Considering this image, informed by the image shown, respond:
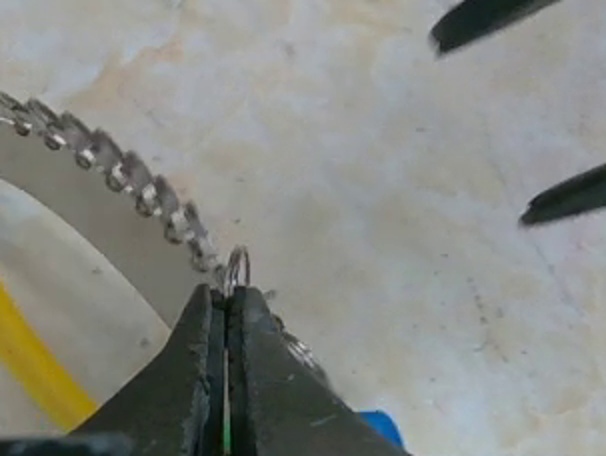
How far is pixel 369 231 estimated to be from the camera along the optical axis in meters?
0.287

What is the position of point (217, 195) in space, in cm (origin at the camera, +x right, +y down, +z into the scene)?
(-3.1, -1.2, 27.3)

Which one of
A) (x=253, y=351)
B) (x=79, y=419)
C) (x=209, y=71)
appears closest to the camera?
(x=253, y=351)

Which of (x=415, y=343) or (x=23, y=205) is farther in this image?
(x=415, y=343)

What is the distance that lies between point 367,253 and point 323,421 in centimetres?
19.8

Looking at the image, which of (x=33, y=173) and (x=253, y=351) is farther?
(x=33, y=173)

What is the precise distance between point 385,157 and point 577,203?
0.517ft

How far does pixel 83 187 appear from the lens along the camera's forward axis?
161 millimetres

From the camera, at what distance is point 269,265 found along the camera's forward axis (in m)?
0.268

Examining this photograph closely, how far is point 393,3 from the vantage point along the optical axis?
34.2 centimetres

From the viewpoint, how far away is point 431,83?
1.077 feet

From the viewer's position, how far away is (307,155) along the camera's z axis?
0.961 feet

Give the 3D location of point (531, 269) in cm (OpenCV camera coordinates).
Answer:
(8.5, 1.5, 30.4)

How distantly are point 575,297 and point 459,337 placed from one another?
0.179 ft

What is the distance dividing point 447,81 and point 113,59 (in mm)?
139

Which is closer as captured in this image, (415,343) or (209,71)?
(415,343)

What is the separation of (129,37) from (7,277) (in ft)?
0.348

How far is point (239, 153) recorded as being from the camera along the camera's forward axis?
0.283 meters

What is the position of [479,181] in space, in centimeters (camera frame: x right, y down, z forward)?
(6.8, -1.9, 31.4)

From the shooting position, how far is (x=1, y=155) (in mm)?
169

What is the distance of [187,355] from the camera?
4.26 inches

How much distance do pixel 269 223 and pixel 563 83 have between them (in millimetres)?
161

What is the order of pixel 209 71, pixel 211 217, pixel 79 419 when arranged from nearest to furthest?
1. pixel 79 419
2. pixel 211 217
3. pixel 209 71
